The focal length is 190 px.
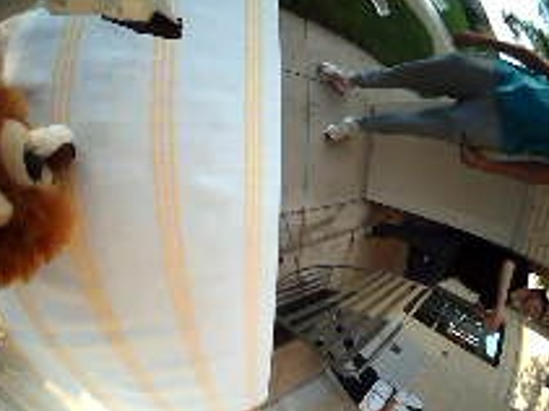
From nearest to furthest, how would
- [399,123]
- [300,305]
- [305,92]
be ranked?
[300,305], [399,123], [305,92]

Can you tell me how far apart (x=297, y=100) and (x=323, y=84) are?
0.841ft

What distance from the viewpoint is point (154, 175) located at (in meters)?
0.11

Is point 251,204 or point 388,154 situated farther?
point 388,154

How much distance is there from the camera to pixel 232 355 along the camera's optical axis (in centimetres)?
18.8

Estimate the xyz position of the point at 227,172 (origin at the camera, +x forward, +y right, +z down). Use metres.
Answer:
(0.136, -0.033, -0.023)

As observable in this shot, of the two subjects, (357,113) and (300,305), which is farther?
(357,113)

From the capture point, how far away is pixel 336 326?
395 millimetres

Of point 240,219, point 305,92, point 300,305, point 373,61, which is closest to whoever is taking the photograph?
point 240,219

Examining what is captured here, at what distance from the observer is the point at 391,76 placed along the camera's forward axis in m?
0.86

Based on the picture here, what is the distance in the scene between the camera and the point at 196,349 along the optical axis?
15.8cm

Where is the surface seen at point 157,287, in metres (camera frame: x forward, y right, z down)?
(0.125, -0.087, 0.062)

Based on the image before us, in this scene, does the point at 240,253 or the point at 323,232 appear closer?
the point at 240,253

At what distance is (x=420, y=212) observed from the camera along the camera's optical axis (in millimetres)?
1229

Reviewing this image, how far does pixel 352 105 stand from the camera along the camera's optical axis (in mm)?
1282

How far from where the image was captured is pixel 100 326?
0.10m

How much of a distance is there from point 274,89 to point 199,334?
0.737ft

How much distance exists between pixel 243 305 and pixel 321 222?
1.25 m

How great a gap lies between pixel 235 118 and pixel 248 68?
0.04 meters

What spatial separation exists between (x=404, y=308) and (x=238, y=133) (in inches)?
21.70

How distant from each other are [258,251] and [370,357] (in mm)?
329

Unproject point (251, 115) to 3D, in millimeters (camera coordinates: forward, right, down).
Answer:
(135, -16, -66)

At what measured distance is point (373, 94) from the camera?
1398mm
